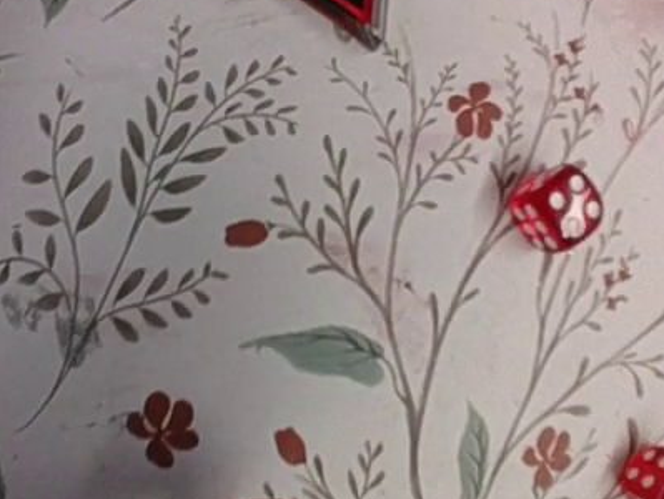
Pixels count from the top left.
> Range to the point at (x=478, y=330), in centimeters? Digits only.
13.1
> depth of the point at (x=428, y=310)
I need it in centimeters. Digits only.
13.0
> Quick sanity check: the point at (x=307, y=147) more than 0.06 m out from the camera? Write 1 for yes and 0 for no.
1
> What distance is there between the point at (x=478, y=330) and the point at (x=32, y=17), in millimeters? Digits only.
133
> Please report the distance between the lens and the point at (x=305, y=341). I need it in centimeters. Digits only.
12.5
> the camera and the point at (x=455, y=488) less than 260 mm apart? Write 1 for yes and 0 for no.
1
